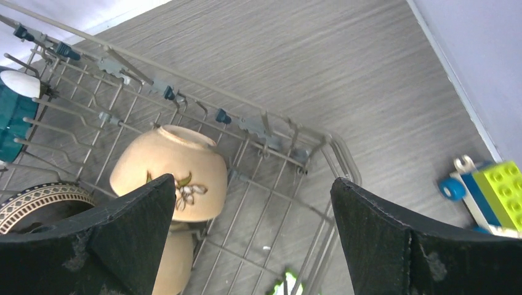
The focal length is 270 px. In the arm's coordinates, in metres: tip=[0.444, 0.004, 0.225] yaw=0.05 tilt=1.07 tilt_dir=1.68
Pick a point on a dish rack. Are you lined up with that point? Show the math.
Dish rack: at (116, 96)
Where the gripper would land, going straight down: (271, 193)
Gap right in the picture ≈ -0.222 m
Gap up in the picture ≈ 0.140 m
Picture right, in the arm's axes = (cos(yaw), sin(yaw)) = (cos(0.05), sin(0.05)) = (0.999, 0.050)
Picture up, in the arm's axes = (-sin(yaw), cos(yaw)) = (-0.050, 0.999)
Move = gap right × picture right + gap up × picture up = -0.222 × (0.999, 0.050) + 0.140 × (-0.050, 0.999) = (-0.229, 0.129) m
Goal = tip + move = (0.444, 0.004) + (-0.229, 0.129) = (0.215, 0.133) m
Distance to move = √((-0.229)² + 0.129²) = 0.263 m
Lined up (within 0.02 m)? 0.263 ≥ 0.02, so no
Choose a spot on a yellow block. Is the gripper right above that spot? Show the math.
Yellow block: at (499, 179)
Where the gripper would land, going straight down: (271, 193)
Gap right in the picture ≈ 0.235 m
Gap up in the picture ≈ 0.009 m
Picture right, in the arm's axes = (cos(yaw), sin(yaw)) = (cos(0.05), sin(0.05)) = (0.999, 0.050)
Picture up, in the arm's axes = (-sin(yaw), cos(yaw)) = (-0.050, 0.999)
Move = gap right × picture right + gap up × picture up = 0.235 × (0.999, 0.050) + 0.009 × (-0.050, 0.999) = (0.234, 0.021) m
Goal = tip + move = (0.444, 0.004) + (0.234, 0.021) = (0.678, 0.025) m
Distance to move = √(0.234² + 0.021²) = 0.235 m
Lined up (within 0.02 m)? 0.235 ≥ 0.02, so no
